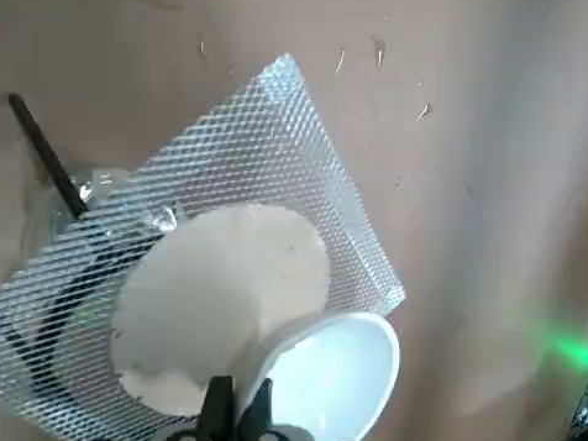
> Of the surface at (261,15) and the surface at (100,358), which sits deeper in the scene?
The surface at (261,15).
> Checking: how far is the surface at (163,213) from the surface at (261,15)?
~6.9 inches.
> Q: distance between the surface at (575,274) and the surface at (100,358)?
~27.9 inches.
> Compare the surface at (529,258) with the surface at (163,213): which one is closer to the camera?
The surface at (163,213).
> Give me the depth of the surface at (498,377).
~26.5 inches.
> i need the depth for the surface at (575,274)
~27.0 inches.
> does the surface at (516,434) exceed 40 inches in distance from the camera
No.
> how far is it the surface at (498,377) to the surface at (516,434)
~9.1 inches.
